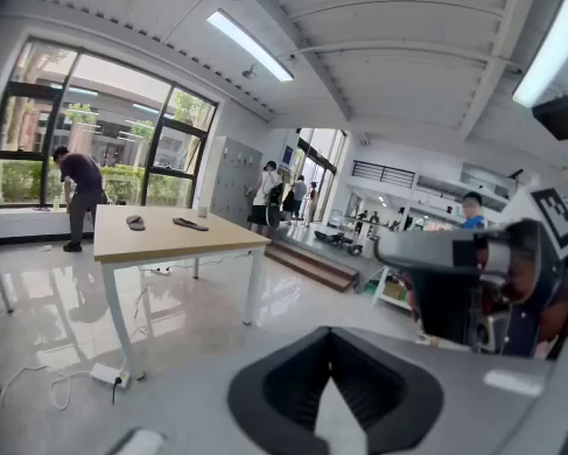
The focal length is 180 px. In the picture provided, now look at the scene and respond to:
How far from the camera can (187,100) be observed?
266.7 centimetres

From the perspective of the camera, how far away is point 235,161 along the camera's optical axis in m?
3.078

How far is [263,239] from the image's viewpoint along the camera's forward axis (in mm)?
1220

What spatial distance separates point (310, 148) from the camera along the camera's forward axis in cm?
544.6

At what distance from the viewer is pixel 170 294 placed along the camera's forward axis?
4.782 feet

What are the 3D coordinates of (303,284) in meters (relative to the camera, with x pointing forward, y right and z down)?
(2.241, 0.249, 0.753)

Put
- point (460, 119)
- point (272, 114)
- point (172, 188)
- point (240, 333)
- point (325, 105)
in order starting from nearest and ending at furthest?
1. point (240, 333)
2. point (460, 119)
3. point (325, 105)
4. point (172, 188)
5. point (272, 114)

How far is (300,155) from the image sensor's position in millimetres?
5192

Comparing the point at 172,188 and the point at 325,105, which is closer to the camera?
the point at 325,105

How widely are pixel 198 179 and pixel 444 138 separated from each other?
4203 mm

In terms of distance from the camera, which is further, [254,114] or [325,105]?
[254,114]

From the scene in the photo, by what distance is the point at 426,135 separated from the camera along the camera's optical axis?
6.284 feet

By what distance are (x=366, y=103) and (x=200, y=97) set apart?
2.873m

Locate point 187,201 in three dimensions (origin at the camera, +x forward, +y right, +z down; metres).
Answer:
(3.404, -1.941, -0.531)

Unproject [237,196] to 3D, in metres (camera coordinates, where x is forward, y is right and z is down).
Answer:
(3.342, -0.889, -0.585)

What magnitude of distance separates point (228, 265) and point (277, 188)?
151.5cm

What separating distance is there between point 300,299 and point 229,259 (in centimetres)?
123.8

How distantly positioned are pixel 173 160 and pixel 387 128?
12.079ft

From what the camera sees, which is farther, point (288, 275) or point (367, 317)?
point (288, 275)

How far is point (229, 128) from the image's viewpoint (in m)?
3.195

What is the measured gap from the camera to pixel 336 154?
19.673 ft

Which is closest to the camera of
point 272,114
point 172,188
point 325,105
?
point 325,105

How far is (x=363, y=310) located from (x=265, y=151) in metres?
3.821
